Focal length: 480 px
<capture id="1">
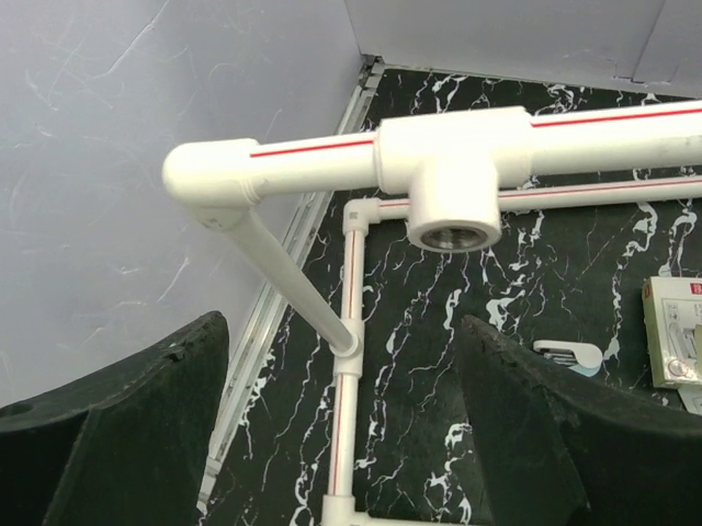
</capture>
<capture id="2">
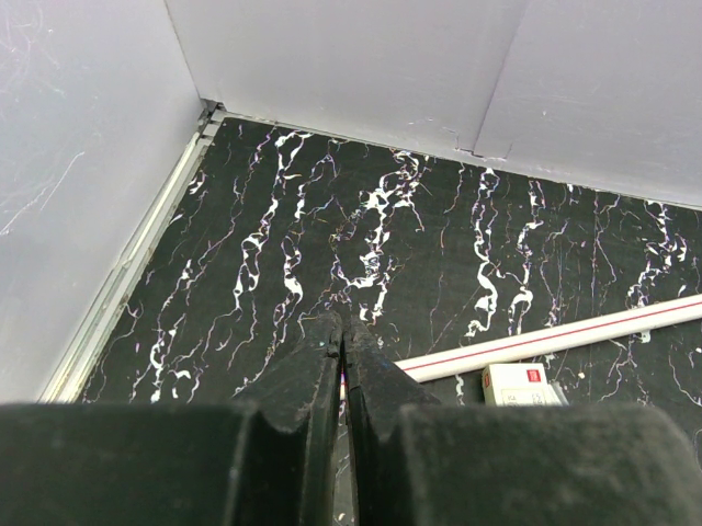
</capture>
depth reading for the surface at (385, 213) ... 59 centimetres
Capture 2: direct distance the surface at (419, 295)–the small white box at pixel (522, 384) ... 15 centimetres
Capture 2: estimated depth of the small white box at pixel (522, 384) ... 45 centimetres
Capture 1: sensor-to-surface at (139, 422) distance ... 9 centimetres
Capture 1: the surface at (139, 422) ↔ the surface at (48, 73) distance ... 34 centimetres
